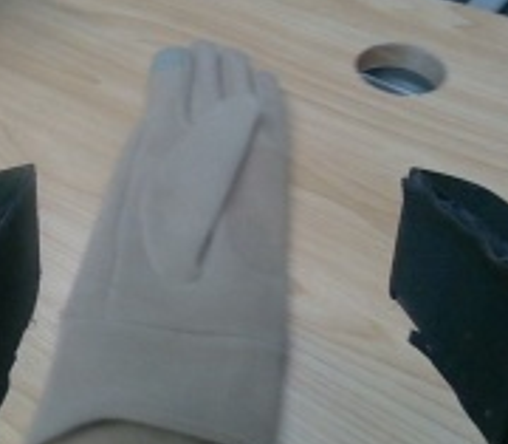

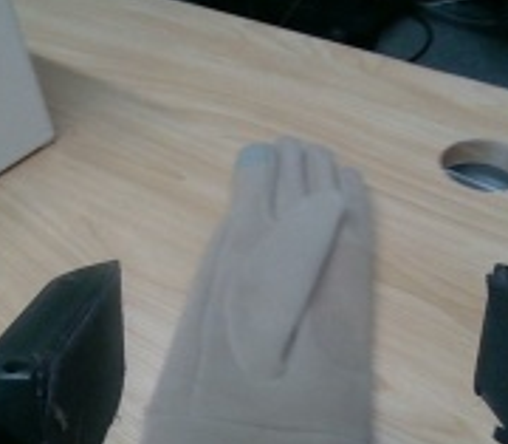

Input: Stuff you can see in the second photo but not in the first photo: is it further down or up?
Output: Up.
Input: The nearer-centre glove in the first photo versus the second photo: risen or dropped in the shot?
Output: Risen.
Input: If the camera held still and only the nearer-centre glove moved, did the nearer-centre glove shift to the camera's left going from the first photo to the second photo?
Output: No.
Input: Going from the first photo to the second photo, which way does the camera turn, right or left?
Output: Left.
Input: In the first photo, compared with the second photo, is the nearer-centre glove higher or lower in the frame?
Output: Higher.
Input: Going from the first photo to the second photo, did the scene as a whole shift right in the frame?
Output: Yes.
